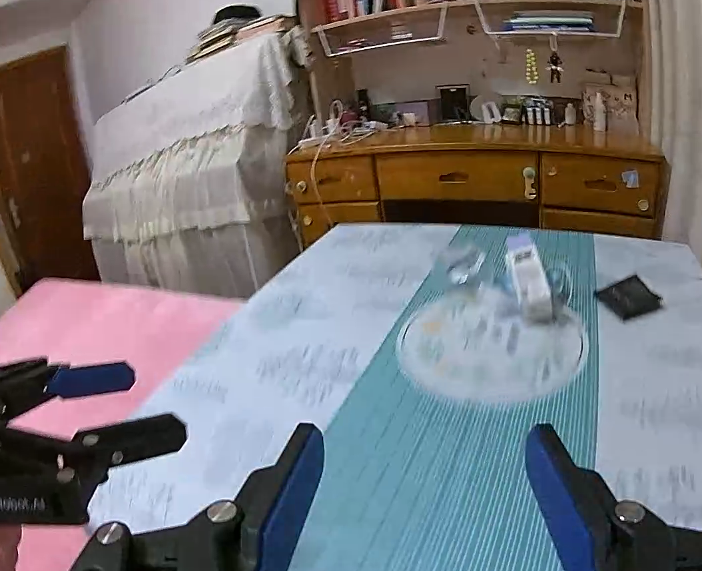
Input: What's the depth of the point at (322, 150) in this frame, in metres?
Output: 1.300 m.
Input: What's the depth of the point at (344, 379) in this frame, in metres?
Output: 0.404 m.
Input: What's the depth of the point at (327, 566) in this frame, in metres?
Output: 0.233 m.
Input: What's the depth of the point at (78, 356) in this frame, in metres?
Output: 0.852 m.
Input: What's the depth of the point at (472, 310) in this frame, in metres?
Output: 0.462 m.
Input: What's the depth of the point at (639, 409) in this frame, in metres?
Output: 0.277 m.
